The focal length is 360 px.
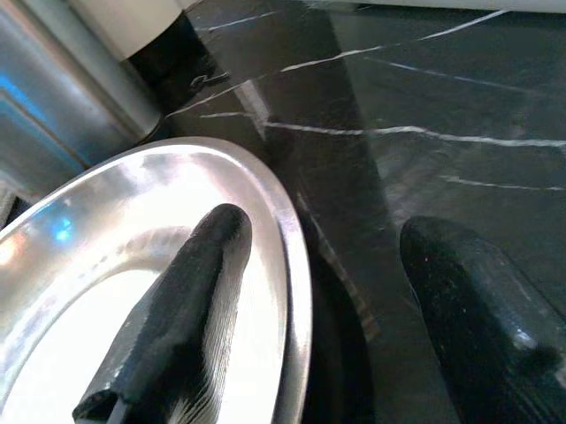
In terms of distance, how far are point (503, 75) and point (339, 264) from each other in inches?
4.48

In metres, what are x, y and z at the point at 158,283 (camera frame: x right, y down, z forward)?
(-0.024, 0.014, 0.068)

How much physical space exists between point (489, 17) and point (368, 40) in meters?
0.068

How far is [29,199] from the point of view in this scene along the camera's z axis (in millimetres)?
236

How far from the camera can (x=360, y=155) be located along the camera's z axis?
16.3cm

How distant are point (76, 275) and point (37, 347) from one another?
0.121ft

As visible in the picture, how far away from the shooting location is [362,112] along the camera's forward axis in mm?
182

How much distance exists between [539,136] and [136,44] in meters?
0.323

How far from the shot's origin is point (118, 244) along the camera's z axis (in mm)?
186

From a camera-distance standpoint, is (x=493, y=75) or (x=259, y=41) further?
(x=259, y=41)

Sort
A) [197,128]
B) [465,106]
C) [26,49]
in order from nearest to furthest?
1. [465,106]
2. [26,49]
3. [197,128]

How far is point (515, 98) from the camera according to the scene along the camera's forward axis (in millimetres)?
145

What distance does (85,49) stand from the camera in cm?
21.3

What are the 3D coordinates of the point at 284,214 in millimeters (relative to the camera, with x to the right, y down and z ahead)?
(0, 1, 109)

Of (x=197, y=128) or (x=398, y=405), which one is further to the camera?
(x=197, y=128)

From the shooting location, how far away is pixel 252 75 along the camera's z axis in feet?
0.882

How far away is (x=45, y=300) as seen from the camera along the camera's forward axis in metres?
0.180

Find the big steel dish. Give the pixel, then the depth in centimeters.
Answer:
[133, 291], 16.9 centimeters
